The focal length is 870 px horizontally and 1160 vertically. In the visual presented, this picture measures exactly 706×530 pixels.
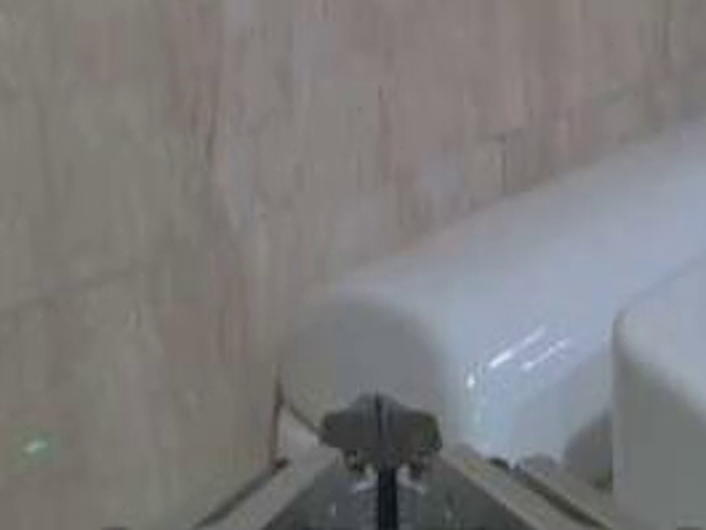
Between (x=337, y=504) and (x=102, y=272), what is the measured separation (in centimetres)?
28.6

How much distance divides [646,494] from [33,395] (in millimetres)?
269

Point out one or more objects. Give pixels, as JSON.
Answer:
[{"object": "tank", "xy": [632, 283]}]

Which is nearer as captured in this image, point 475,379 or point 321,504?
point 321,504

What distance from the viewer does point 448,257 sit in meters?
0.412

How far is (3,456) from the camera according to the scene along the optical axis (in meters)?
0.403

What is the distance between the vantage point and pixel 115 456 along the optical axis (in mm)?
435

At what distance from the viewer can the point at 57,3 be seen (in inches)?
15.42

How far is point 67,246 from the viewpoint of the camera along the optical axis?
409mm

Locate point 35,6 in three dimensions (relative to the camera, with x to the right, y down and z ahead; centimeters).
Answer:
(-14.3, -8.8, 38.6)

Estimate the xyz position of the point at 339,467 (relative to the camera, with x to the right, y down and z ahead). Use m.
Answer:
(-0.003, 0.028, 0.167)

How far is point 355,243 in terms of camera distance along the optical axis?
50.9 centimetres

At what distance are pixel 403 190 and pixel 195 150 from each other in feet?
0.458

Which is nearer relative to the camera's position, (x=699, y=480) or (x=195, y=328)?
(x=699, y=480)

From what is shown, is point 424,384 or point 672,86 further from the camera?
point 672,86

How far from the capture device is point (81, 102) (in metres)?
0.404

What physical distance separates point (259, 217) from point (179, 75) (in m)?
0.073

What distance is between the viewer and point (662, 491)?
29.3 cm
